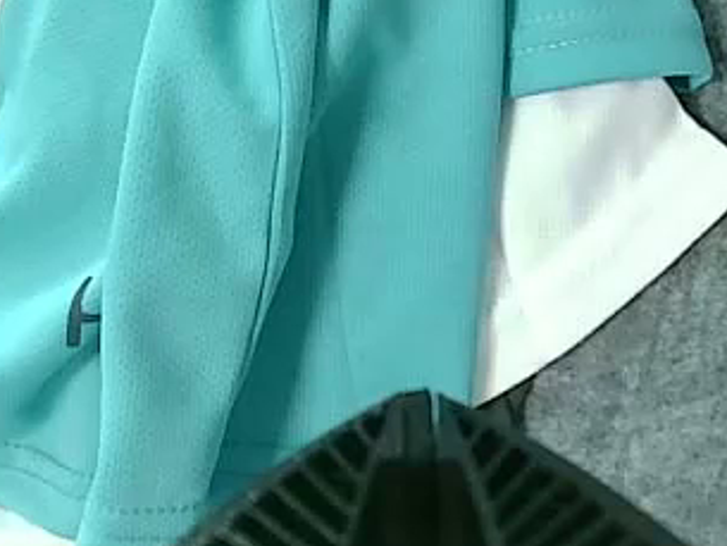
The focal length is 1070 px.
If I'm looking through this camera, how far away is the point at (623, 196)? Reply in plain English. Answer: Measured from the camera, the point at (623, 196) is 10 inches away.
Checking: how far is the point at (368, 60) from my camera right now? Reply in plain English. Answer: From where the picture was taken, the point at (368, 60) is about 9 inches away.
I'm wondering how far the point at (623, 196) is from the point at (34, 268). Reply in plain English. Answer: The point at (623, 196) lies at a distance from the point at (34, 268) of about 5 inches.
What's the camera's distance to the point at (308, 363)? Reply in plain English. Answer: The point at (308, 363) has a depth from the camera of 10 inches.
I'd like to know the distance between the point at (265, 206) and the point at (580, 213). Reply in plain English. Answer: The distance separating the point at (265, 206) and the point at (580, 213) is roughly 3 inches.
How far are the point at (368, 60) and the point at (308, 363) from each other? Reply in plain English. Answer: Going straight from the point at (368, 60) to the point at (308, 363) covers 3 inches.
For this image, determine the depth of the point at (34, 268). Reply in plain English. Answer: Relative to the camera, the point at (34, 268) sits at a depth of 10 inches.
